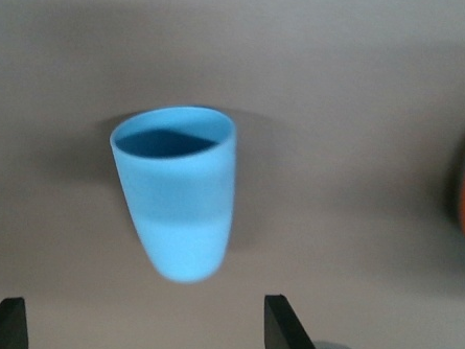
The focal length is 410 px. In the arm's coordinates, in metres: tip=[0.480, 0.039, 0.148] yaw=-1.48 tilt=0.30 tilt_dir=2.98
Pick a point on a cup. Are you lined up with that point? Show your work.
Cup: pixel (177, 201)
Where the gripper would land: (165, 192)
Error right in the image ≈ 0.006 m
Error up in the image ≈ -0.007 m
Image right, in the arm's axes = (cos(yaw), sin(yaw)) = (cos(-1.48), sin(-1.48)) = (0.091, -0.996)
Image up, in the arm's axes = (-sin(yaw), cos(yaw)) = (0.996, 0.091)
Move = error right * image right + error up * image up = 0.006 * (0.091, -0.996) + (-0.007) * (0.996, 0.091) = (-0.006, -0.007) m
Goal = tip + move = (0.480, 0.039) + (-0.006, -0.007) = (0.474, 0.032) m
Length of the move = sqrt((-0.006)^2 + (-0.007)^2) = 0.009 m
Lined up (within 0.02 m)? 0.009 < 0.02, so yes
